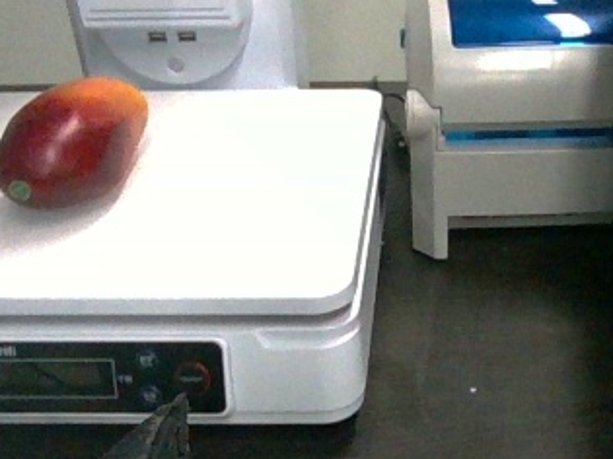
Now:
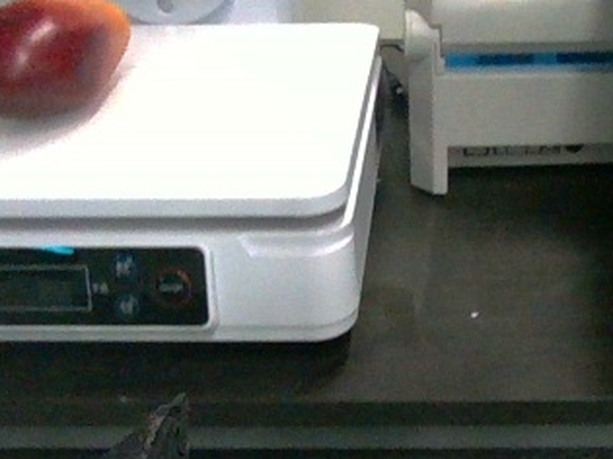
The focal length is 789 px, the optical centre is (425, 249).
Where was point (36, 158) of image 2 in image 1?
[63, 251]
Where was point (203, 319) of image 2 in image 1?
[221, 407]
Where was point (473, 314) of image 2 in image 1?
[472, 388]
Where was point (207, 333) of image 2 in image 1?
[224, 418]
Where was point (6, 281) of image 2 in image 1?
[38, 372]
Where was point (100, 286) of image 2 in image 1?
[125, 377]
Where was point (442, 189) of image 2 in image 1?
[443, 255]
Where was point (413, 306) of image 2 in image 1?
[416, 379]
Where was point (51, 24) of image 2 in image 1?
[77, 120]
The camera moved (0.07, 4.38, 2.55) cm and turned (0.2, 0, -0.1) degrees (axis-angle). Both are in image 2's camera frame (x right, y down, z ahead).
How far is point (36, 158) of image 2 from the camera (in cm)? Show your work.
In image 1: (63, 251)
Lens distortion: small
Corrected for the turn = (63, 251) rotated by (-0.2, 0, 0.1) degrees = (63, 253)
Disparity in y = 253 - 158 = 95 px
Pixels from centre = 253 - 249 = 4 px
Depth = (focal length * move down - pixels from centre * move ahead) / disparity = (789 * 4.38 - 4 * 2.55) / 95 = (3455.82 - 10.2) / 95 = 3445.62 / 95 = 36.3 cm
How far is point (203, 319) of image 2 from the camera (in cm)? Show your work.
In image 1: (221, 407)
Lens distortion: small
Corrected for the turn = (221, 407) rotated by (-0.2, 0, 0.1) degrees = (221, 410)
Disparity in y = 410 - 319 = 91 px
Pixels from centre = 410 - 249 = 161 px
Depth = (focal length * move down - pixels from centre * move ahead) / disparity = (789 * 4.38 - 161 * 2.55) / 91 = (3455.82 - 410.55) / 91 = 3045.27 / 91 = 33.5 cm
